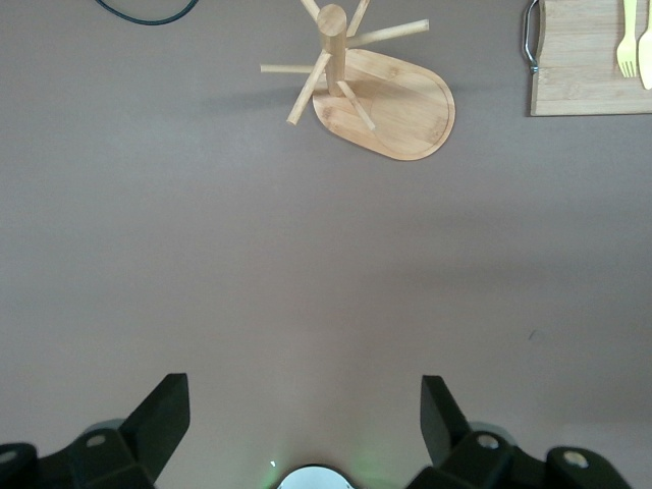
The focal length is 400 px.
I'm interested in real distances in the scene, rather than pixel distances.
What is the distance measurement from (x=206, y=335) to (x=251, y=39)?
19.14 inches

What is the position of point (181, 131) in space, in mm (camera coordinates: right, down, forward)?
(-232, -184, 619)

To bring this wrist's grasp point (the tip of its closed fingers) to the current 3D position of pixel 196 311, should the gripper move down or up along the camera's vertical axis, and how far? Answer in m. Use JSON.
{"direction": "down", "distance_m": 0.045}

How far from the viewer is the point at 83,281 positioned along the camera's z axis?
26.44 inches

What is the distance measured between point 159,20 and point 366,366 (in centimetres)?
64.3

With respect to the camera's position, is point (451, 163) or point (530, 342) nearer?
point (451, 163)

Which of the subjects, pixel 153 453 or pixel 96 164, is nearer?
pixel 153 453

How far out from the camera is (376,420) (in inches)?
28.04

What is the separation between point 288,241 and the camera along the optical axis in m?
0.650

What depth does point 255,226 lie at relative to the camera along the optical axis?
646mm

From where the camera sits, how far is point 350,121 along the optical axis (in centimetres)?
60.2

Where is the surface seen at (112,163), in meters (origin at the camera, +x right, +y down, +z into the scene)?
(-0.349, -0.137, 0.631)

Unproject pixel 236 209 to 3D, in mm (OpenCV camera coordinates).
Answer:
(-150, -64, 641)

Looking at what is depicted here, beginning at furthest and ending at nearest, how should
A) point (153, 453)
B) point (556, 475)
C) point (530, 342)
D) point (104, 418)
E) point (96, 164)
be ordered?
point (104, 418) → point (530, 342) → point (96, 164) → point (153, 453) → point (556, 475)

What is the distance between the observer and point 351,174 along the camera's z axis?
2.055ft

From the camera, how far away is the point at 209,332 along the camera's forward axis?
26.97 inches

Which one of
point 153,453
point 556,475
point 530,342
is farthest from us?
point 530,342

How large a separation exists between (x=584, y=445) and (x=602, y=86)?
61.6 cm

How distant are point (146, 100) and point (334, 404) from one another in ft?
1.964

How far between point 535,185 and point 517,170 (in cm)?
3.9

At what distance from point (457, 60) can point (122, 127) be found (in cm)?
52.8

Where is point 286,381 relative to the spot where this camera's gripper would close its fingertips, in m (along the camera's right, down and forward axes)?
(-0.065, 0.173, 0.536)

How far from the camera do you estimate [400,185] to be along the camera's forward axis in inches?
24.71

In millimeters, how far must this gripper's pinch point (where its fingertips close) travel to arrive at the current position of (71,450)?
85

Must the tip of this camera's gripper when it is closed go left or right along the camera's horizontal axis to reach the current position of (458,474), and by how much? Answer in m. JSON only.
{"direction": "right", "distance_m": 0.040}

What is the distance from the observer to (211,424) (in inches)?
28.40

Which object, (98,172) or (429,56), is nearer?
(429,56)
